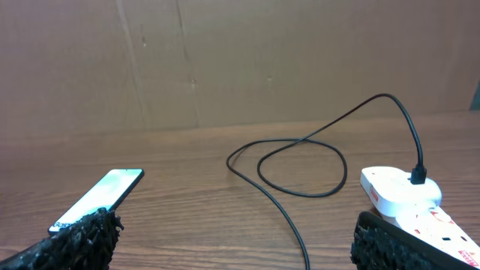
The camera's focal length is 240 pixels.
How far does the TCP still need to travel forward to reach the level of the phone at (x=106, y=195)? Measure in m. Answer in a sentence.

The forward offset of the phone at (x=106, y=195) from the gripper's fingertips along the gripper's pointing direction is 0.26 m.

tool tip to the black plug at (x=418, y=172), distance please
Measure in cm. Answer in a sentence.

The Euclidean distance from the gripper fingertips to the black plug at (x=418, y=172) is 28 cm.

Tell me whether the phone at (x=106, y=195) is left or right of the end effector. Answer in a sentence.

To grasp the phone at (x=106, y=195), the jaws have to slide left.

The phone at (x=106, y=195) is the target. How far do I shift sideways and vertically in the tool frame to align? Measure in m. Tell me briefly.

Shift 0.23 m left and 0.19 m down.

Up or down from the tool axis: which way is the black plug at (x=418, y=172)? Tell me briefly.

Go down.

